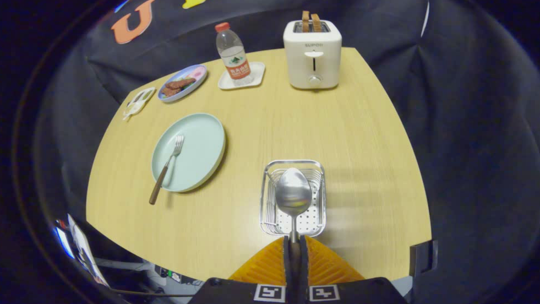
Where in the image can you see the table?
<359, 146>
